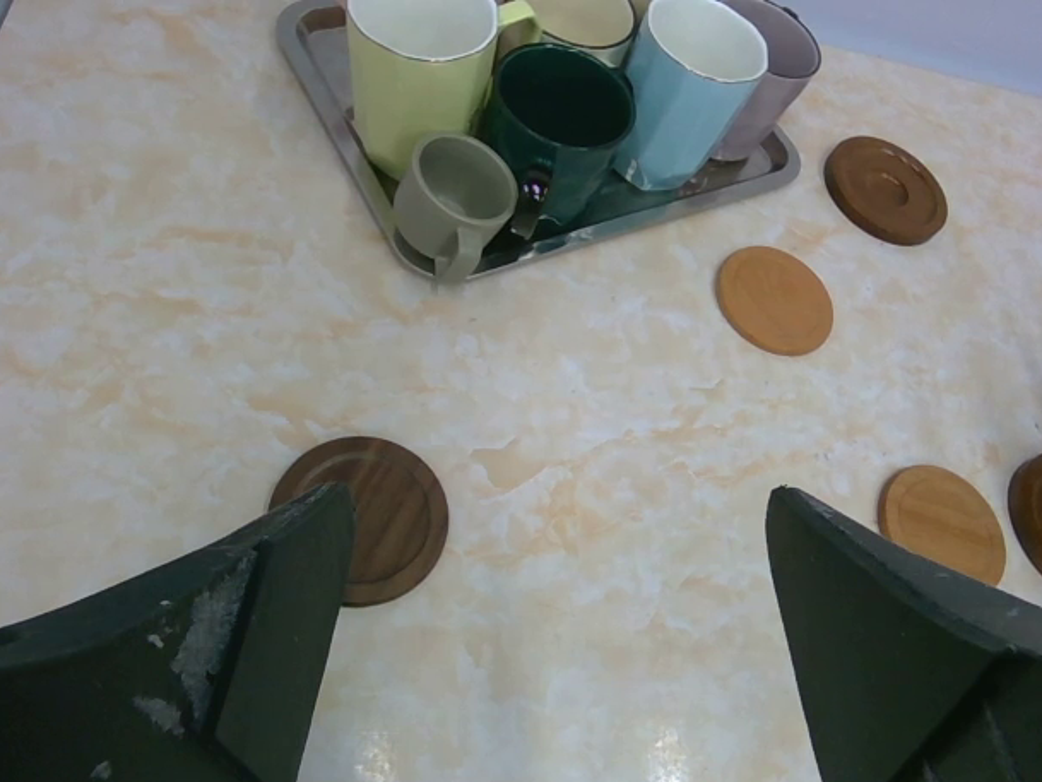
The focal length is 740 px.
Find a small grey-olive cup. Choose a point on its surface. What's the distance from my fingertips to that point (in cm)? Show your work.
Where the fingertips would meet: pixel (554, 507), depth ≈ 14.9 cm
Small grey-olive cup: pixel (454, 221), depth ≈ 40.9 cm
Forward = object depth - fingertip depth = 40.9 - 14.9 = 26.0 cm
Right of the fingertips ≈ -5.5 cm
Down from the fingertips ≈ -12.4 cm
Straight-line distance = sqrt(forward^2 + right^2 + down^2) = sqrt(26.0^2 + (-5.5)^2 + (-12.4)^2) = 29.3 cm
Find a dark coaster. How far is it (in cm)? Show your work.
Location: (368, 462)
Edges: (319, 447), (422, 581)
Size in the image = sqrt((422 - 319)^2 + (581 - 447)^2) = 169 px
Actual size ≈ 8.9 cm
Distance from the camera = focal length * actual size / size in the image = 740 * 8.9 / 169 = 39.0 cm
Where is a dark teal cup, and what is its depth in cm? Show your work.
Location: (555, 89)
Edges: (485, 111), (608, 172)
Size in the image = sqrt((608 - 485)^2 + (172 - 111)^2) = 137 px
Actual size ≈ 8.2 cm
Distance from the camera = focal length * actual size / size in the image = 740 * 8.2 / 137 = 44.3 cm
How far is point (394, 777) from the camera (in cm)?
33.3
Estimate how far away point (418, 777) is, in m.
0.335
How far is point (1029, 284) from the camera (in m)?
0.617
